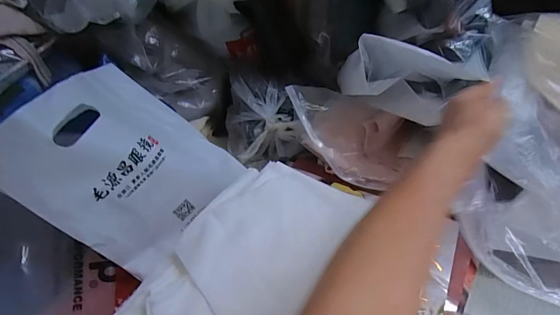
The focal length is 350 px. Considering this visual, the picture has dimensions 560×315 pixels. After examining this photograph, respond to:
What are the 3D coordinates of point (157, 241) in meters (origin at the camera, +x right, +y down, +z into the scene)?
(-0.162, 0.111, 0.465)

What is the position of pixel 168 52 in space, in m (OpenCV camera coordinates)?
(-0.186, -0.176, 0.585)

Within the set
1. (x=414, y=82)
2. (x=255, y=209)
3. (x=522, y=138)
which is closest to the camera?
(x=255, y=209)

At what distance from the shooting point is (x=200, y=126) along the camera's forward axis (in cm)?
62.8

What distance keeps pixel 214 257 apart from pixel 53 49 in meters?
0.477

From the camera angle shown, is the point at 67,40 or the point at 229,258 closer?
the point at 229,258

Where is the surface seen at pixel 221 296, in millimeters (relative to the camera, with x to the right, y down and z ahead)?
(-53, 124, 314)

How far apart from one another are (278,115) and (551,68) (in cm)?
40.6

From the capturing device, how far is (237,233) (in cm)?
35.8

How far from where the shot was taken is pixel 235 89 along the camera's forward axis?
0.604 m

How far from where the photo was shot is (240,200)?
0.391 m

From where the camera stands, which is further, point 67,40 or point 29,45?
point 67,40

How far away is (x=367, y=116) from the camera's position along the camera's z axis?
540 mm

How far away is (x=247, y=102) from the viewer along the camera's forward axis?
582 mm

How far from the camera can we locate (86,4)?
0.485m

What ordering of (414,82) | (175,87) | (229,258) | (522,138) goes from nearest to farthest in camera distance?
(229,258) → (522,138) → (414,82) → (175,87)

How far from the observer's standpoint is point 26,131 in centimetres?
35.0

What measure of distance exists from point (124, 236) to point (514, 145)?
492mm

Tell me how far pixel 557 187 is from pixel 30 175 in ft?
1.911

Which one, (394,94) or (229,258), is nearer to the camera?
(229,258)

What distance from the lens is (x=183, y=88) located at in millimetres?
606

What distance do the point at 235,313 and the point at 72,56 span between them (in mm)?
541

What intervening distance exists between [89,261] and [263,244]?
0.799 ft
